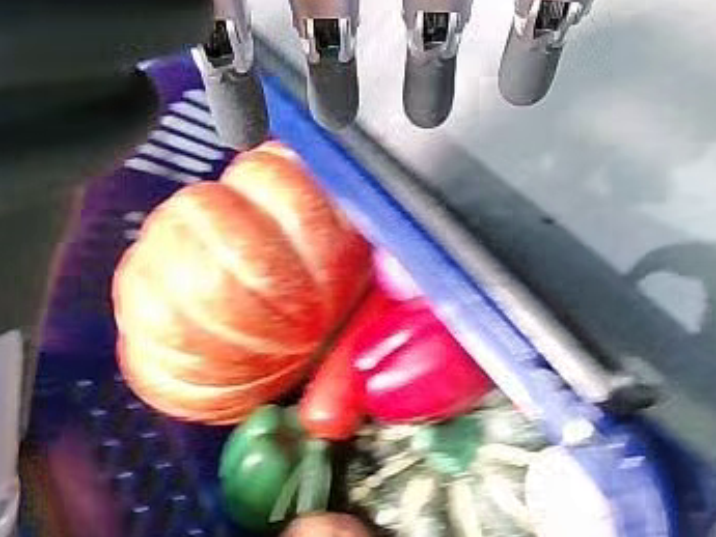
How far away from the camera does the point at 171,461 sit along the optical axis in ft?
1.629

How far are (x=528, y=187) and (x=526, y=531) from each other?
34.0 cm

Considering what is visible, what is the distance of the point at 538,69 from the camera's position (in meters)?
0.180

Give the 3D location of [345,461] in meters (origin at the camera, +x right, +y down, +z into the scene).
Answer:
(-0.009, 0.138, 0.469)

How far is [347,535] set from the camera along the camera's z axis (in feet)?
1.419

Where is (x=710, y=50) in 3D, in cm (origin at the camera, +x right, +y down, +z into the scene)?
(30.5, -18.8, 56.1)

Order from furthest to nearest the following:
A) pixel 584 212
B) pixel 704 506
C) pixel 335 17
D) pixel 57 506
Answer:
pixel 584 212 → pixel 57 506 → pixel 704 506 → pixel 335 17

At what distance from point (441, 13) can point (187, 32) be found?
10.9 cm

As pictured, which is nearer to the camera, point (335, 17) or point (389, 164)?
point (335, 17)

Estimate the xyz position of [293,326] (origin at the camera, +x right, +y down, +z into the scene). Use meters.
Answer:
(-0.043, 0.039, 0.439)

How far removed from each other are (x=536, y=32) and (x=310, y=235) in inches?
11.36

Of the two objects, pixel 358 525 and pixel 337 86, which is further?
pixel 358 525

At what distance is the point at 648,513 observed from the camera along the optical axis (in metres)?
0.215

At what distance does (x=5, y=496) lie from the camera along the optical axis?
0.248ft

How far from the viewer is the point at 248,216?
0.435 metres

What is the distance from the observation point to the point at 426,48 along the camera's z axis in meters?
0.172

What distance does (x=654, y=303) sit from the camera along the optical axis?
56.2 centimetres

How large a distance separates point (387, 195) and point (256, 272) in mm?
165

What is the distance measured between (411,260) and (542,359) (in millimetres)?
66

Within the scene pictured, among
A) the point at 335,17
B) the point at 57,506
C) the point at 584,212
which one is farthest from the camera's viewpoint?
the point at 584,212

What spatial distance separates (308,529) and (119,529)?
122 mm

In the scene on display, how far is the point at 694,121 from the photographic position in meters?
0.562

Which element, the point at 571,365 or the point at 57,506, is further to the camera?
the point at 57,506
